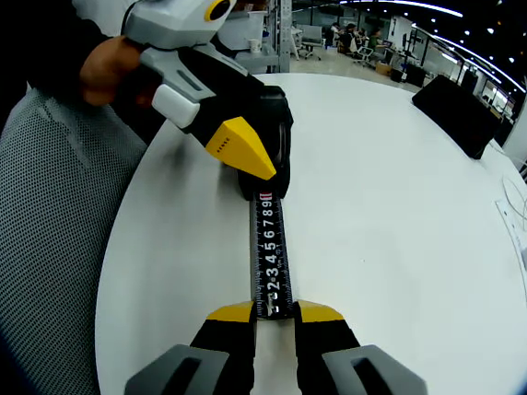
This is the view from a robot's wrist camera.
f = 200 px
The estimated depth of the tape measure from the camera is 11.7 cm.
The span of the tape measure from edge to edge is 2.4 cm.
